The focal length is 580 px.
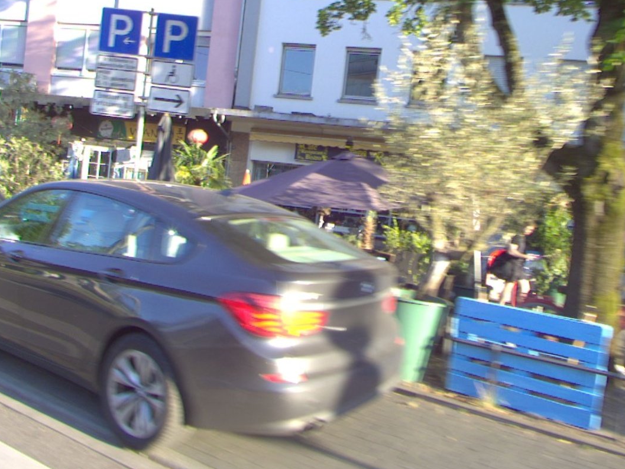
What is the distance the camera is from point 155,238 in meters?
3.68

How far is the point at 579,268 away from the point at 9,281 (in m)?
4.96

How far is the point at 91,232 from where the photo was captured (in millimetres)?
4387

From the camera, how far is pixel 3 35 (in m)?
19.7

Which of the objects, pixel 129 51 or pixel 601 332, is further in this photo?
pixel 129 51

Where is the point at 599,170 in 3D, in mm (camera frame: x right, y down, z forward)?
(2730, -588, 5460)

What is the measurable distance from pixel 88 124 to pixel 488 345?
53.2 ft

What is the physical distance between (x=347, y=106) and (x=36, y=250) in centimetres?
1346

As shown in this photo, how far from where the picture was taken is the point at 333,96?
1692 centimetres

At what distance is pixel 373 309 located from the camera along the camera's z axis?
390cm

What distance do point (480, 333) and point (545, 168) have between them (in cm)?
192

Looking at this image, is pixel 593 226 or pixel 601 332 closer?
pixel 601 332

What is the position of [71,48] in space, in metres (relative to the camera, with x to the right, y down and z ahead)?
(-7.84, -5.83, 19.09)

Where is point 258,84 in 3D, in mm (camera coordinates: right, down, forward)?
(-1606, -4349, 17462)

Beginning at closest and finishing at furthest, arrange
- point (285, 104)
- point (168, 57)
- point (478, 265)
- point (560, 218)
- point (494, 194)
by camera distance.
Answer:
point (494, 194), point (478, 265), point (168, 57), point (560, 218), point (285, 104)

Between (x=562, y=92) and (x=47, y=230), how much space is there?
3911mm

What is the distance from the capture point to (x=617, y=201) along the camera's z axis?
17.8ft

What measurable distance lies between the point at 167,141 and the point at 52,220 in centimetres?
576

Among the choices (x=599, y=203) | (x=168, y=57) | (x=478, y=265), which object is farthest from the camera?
(x=168, y=57)

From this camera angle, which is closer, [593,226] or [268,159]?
[593,226]

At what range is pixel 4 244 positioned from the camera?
461cm

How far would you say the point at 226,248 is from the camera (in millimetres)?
3394

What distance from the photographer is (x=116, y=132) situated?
1851cm
